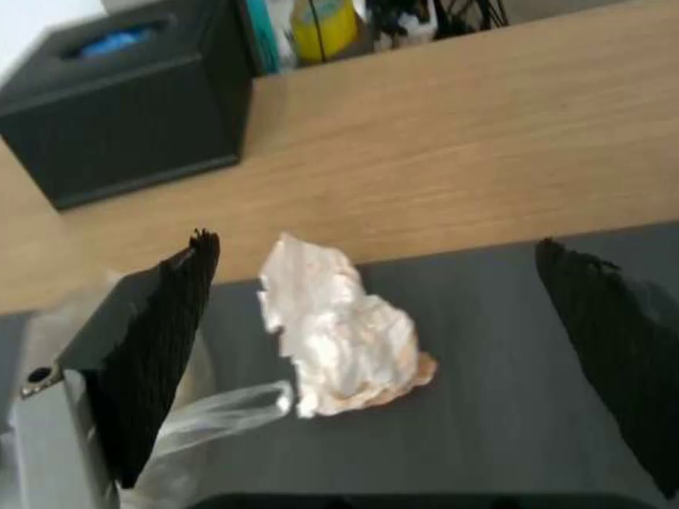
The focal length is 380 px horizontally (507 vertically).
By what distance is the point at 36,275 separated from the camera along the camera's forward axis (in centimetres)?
34.9

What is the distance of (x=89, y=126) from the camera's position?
1.122 feet

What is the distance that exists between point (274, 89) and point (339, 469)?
35.3 centimetres

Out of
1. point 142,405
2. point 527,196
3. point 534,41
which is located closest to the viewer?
point 142,405

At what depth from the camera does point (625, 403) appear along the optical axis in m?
0.085

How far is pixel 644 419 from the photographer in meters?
0.080

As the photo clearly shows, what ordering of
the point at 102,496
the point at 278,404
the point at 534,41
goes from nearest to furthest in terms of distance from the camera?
the point at 102,496, the point at 278,404, the point at 534,41

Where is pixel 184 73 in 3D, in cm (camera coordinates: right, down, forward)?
(-13.2, -11.7, 32.2)

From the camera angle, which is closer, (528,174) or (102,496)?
(102,496)

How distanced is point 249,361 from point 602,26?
42.5 centimetres

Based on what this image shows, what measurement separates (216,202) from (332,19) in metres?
0.486

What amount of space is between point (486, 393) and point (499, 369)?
0.046 feet

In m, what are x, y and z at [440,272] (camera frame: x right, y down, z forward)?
(0.070, 0.009, 0.259)

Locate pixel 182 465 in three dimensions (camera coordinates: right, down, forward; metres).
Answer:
(-0.086, 0.087, 0.210)

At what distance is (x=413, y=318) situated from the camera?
24.5cm

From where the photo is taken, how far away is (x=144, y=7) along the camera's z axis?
15.65 inches

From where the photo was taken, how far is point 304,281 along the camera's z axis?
0.757 feet

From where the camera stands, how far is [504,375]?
0.213 metres

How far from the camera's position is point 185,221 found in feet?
1.142

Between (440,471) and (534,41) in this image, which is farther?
(534,41)

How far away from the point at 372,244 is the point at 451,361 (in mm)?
94

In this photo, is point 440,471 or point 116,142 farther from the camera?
point 116,142

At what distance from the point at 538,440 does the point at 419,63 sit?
1.062 ft
